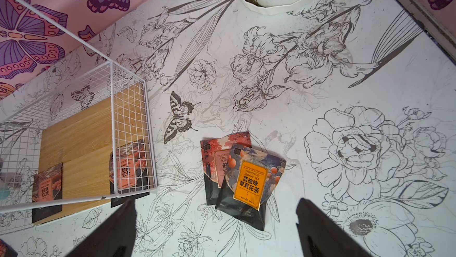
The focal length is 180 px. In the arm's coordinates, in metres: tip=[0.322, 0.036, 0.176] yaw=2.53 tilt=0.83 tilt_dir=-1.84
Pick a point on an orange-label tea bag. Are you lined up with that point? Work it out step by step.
Orange-label tea bag: pixel (253, 173)
Where the gripper would land if lowered straight down: (257, 188)
Error right in the image ≈ -0.005 m
Error up in the image ≈ 0.017 m
Image right, in the arm's axes = (cos(yaw), sin(yaw)) = (cos(2.53), sin(2.53)) = (-0.819, 0.574)
Image up, in the arm's axes = (-sin(yaw), cos(yaw)) = (-0.574, -0.819)
Move = error right × image right + error up × image up = -0.005 × (-0.819, 0.574) + 0.017 × (-0.574, -0.819) = (-0.006, -0.017) m
Goal = tip + move = (0.322, 0.036) + (-0.006, -0.017) = (0.316, 0.019) m
Distance to move = √((-0.006)² + (-0.017)²) = 0.018 m
Lined up (within 0.02 m)? 0.018 < 0.02, so yes
